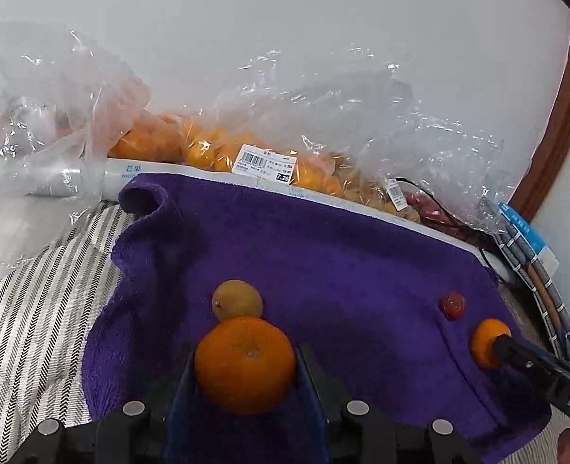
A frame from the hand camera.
Query: How much more remote from the camera is pixel x=400, y=253 than pixel x=58, y=393?
Result: 17.0 centimetres
Query: From the camera's point of view, is pixel x=473, y=221 or pixel x=81, y=439 farther away?
Result: Pixel x=473, y=221
Query: How far apart are pixel x=400, y=253 and pixel x=331, y=449 in real space, point to point?
Result: 22.6 centimetres
Query: Camera-to-pixel x=347, y=387 range?
Result: 14.6 centimetres
Query: Do you think pixel x=43, y=346 or pixel x=331, y=449 is closer to the camera?
Result: Pixel x=331, y=449
Query: Pixel x=58, y=393 from pixel x=473, y=221, distance?
Result: 44.3 centimetres
